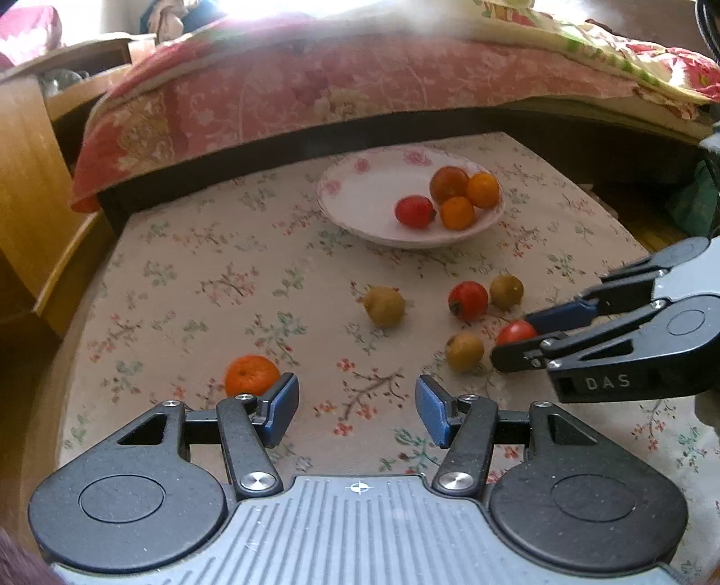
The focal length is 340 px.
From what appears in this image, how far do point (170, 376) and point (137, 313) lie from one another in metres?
0.088

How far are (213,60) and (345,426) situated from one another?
421mm

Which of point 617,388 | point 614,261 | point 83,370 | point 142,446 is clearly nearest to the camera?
point 142,446

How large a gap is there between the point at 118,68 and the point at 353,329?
132.3 centimetres

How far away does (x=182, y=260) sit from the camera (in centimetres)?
30.0

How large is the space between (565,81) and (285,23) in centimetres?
45.3

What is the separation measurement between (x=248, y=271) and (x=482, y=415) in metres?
0.242

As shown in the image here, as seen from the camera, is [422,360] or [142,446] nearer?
[142,446]

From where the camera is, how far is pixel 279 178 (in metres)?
0.395

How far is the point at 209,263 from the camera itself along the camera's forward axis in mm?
295

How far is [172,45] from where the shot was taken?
0.289 metres

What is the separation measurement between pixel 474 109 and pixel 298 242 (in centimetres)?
33.7

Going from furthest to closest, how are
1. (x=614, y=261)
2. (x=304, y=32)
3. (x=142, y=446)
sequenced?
1. (x=304, y=32)
2. (x=614, y=261)
3. (x=142, y=446)

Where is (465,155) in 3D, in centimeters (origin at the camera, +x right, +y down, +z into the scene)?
(14.5, -20.2, 41.1)

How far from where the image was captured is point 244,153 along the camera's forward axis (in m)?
0.380

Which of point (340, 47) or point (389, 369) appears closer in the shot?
point (389, 369)

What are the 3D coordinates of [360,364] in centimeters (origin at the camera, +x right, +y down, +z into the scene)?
(0.1, 3.9, 22.0)

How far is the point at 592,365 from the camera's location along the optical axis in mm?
107

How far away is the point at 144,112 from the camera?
0.306 meters

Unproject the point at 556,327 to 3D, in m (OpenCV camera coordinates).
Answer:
(0.129, 0.015, 0.193)

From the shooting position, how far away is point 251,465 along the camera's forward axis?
0.064m

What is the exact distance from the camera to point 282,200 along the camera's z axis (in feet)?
1.183

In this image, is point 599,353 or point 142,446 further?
point 599,353
